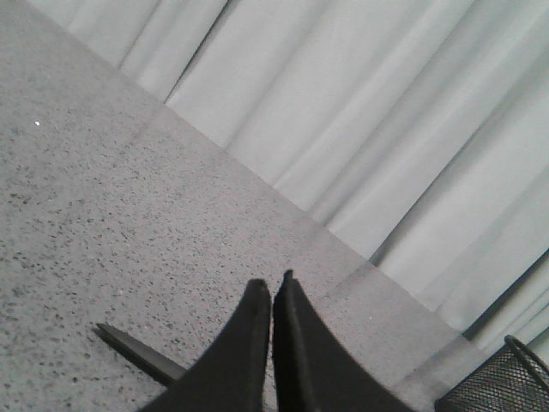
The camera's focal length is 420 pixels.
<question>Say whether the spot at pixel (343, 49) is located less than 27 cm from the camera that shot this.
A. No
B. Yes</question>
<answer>A.</answer>
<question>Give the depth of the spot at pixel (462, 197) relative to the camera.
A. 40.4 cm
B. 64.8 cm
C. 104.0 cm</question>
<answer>B.</answer>
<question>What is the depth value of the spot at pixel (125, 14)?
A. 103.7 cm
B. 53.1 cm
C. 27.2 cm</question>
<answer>B.</answer>
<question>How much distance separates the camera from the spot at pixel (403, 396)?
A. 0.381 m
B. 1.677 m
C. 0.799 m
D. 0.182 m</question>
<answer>A.</answer>
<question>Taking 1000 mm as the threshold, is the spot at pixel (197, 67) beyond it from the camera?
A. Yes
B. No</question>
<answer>B.</answer>
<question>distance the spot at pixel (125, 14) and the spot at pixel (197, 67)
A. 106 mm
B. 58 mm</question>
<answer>A.</answer>
